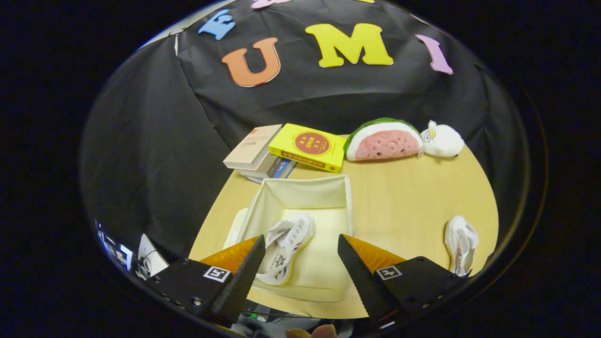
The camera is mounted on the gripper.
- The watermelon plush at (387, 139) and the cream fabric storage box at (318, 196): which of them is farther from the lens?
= watermelon plush
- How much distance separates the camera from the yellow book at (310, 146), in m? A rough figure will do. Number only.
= 0.54
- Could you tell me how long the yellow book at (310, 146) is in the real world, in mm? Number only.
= 269
